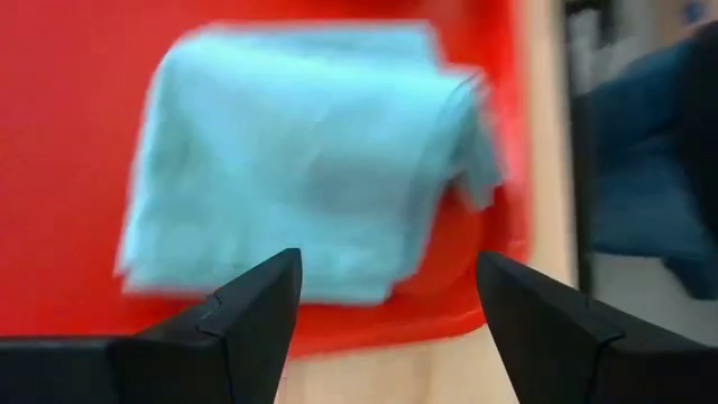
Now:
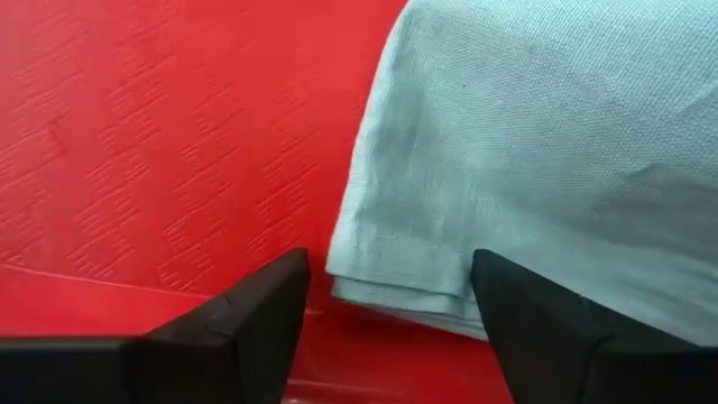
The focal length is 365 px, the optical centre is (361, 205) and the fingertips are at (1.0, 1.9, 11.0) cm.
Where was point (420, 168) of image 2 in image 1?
[193, 176]
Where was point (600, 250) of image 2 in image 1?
[316, 217]
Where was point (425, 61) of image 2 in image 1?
[184, 101]
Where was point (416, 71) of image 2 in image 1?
[179, 109]
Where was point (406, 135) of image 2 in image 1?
[180, 154]
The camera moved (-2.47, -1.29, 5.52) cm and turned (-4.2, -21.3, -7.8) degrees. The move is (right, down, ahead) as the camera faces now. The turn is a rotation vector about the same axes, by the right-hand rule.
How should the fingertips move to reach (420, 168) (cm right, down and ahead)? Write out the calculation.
Match in image 1: (193, 176)
Lens distortion: small
With the camera's turn undone = (193, 176) rotated by (4.2, 21.3, 7.8) degrees = (345, 140)
Disparity in x = 345 − 420 = -75 px
Pixels from centre = 345 − 361 = -16 px
Depth = (focal length × move right − pixels from centre × move ahead) ÷ disparity = (365 × (-2.47) − (-16) × 5.52) ÷ (-75) = (-901.55 − (-88.32)) ÷ (-75) = -813.23 ÷ (-75) = 10.8 cm
Right of the camera = (x − centre x) × depth ÷ focal length = (420 − 361) × 10.8 ÷ 365 = 1.7 cm
Down from the camera = (y − centre y) × depth ÷ focal length = (168 − 205) × 10.8 ÷ 365 = -1.1 cm
From the fingertips = (right, down, depth) − fingertips = (1.7, -1.1, 10.8) − (1.0, 1.9, 11.0) = (0.7, -3.0, -0.2) cm
Would the fingertips close on that exact spot? no
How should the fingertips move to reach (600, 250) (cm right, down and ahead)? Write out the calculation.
Match in image 1: (316, 217)
Lens distortion: small
With the camera's turn undone = (316, 217) rotated by (4.2, 21.3, 7.8) degrees = (454, 193)
Disparity in x = 454 − 600 = -146 px
Pixels from centre = 454 − 361 = 93 px
Depth = (focal length × move right − pixels from centre × move ahead) ÷ disparity = (365 × (-2.47) − 93 × 5.52) ÷ (-146) = (-901.55 − 513.36) ÷ (-146) = -1414.91 ÷ (-146) = 9.7 cm
Right of the camera = (x − centre x) × depth ÷ focal length = (600 − 361) × 9.7 ÷ 365 = 6.4 cm
Down from the camera = (y − centre y) × depth ÷ focal length = (250 − 205) × 9.7 ÷ 365 = 1.2 cm
From the fingertips = (right, down, depth) − fingertips = (6.4, 1.2, 9.7) − (1.0, 1.9, 11.0) = (5.4, -0.7, -1.3) cm
Would the fingertips close on that exact spot? no
